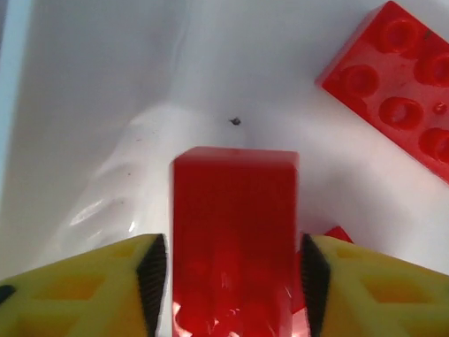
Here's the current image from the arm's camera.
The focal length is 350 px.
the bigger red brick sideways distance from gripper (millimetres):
right 56
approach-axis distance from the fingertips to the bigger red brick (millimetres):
27
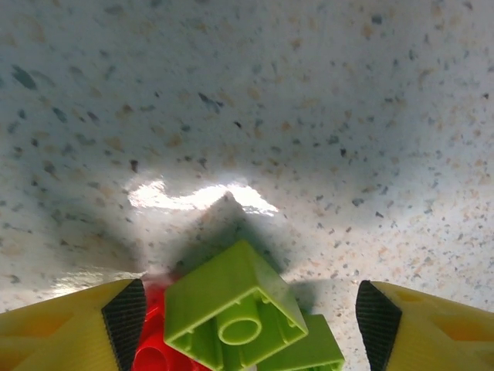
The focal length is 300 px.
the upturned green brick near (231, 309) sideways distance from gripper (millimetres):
left 5
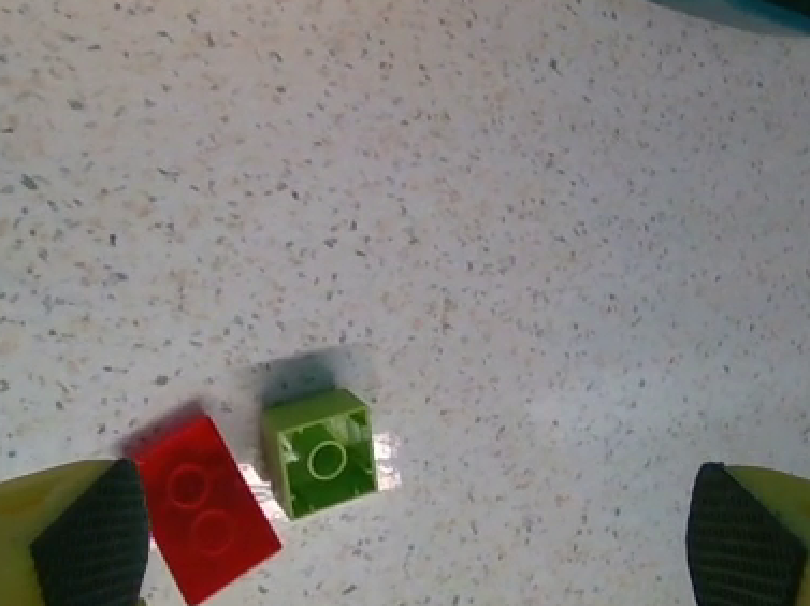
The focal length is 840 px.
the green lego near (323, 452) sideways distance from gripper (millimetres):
left 31
